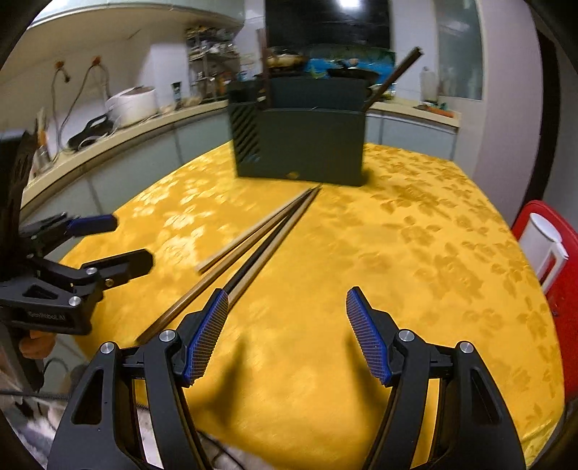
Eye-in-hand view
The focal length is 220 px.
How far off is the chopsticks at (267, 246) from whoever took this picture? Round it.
I'd estimate 22 cm.
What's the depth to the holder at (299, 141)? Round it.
30 cm, roughly.
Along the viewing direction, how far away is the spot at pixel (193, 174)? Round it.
40 cm from the camera.
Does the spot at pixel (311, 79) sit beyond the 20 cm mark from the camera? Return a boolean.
True
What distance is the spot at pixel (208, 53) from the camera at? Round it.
100 cm.
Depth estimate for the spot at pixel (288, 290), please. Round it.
It's roughly 18 cm from the lens.
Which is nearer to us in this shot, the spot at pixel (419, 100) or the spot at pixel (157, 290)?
The spot at pixel (157, 290) is closest.
